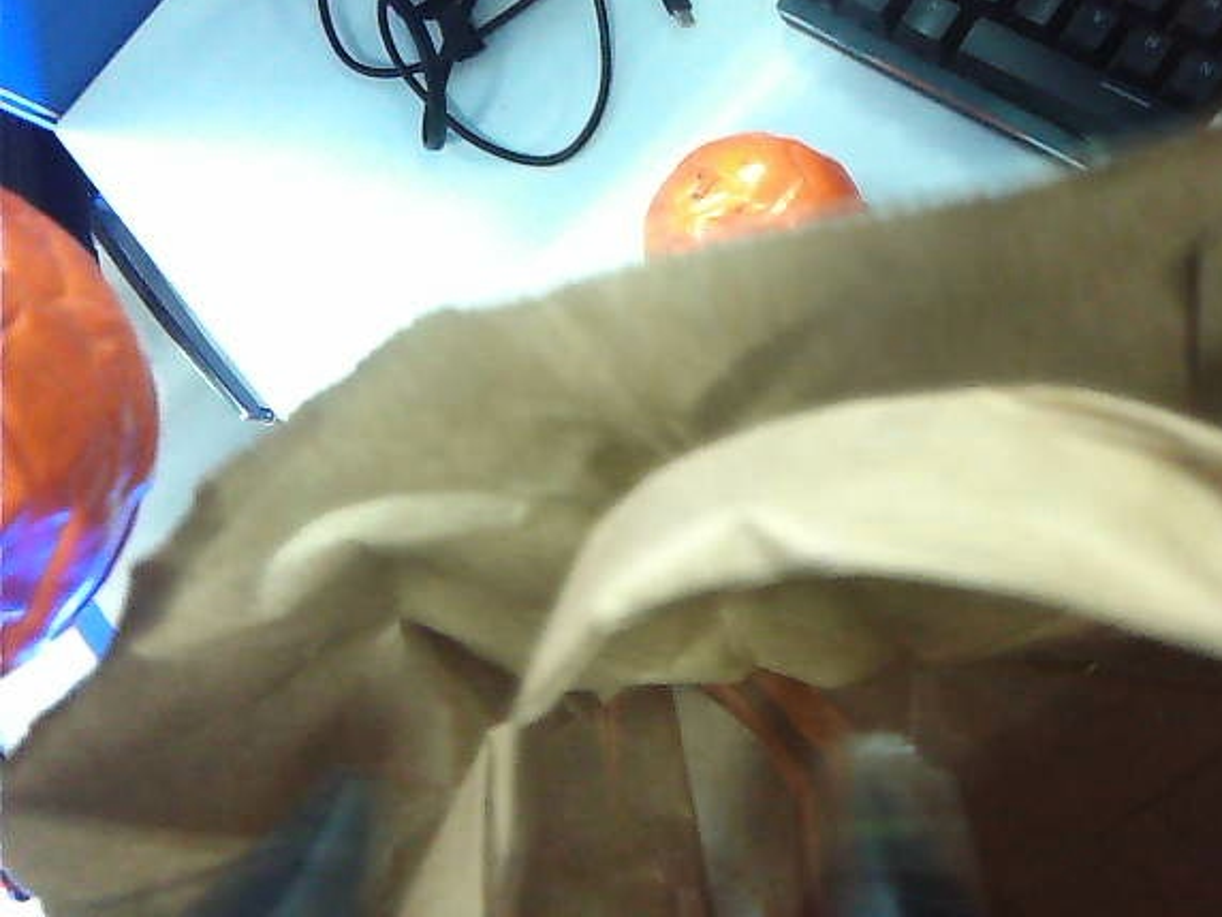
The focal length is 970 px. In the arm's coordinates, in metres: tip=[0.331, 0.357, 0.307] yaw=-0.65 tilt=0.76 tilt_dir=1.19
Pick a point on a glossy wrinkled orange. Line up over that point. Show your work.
Glossy wrinkled orange: pixel (748, 184)
Going straight down, the gripper lands at: (868, 630)
Offset right in the image ≈ -0.029 m
Offset up in the image ≈ 0.145 m
Image right, in the arm's axes = (cos(yaw), sin(yaw)) = (cos(-0.65), sin(-0.65)) = (0.796, -0.605)
Image up, in the arm's axes = (-sin(yaw), cos(yaw)) = (0.605, 0.796)
Move = offset right * image right + offset up * image up = -0.029 * (0.796, -0.605) + 0.145 * (0.605, 0.796) = (0.065, 0.133) m
New position = tip + move = (0.331, 0.357) + (0.065, 0.133) = (0.396, 0.490) m
Distance to move = sqrt(0.065^2 + 0.133^2) = 0.148 m
Lined up before the move (within 0.02 m)? 0.148 >= 0.02, so no
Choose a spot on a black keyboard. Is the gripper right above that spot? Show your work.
Black keyboard: pixel (1084, 20)
Going straight down, the gripper lands at: (868, 630)
Offset right in the image ≈ 0.080 m
Offset up in the image ≈ 0.208 m
Image right, in the arm's axes = (cos(yaw), sin(yaw)) = (cos(-0.65), sin(-0.65)) = (0.796, -0.605)
Image up, in the arm's axes = (-sin(yaw), cos(yaw)) = (0.605, 0.796)
Move = offset right * image right + offset up * image up = 0.080 * (0.796, -0.605) + 0.208 * (0.605, 0.796) = (0.190, 0.117) m
New position = tip + move = (0.331, 0.357) + (0.190, 0.117) = (0.521, 0.474) m
Distance to move = sqrt(0.190^2 + 0.117^2) = 0.223 m
Lined up (within 0.02 m)? 0.223 >= 0.02, so no
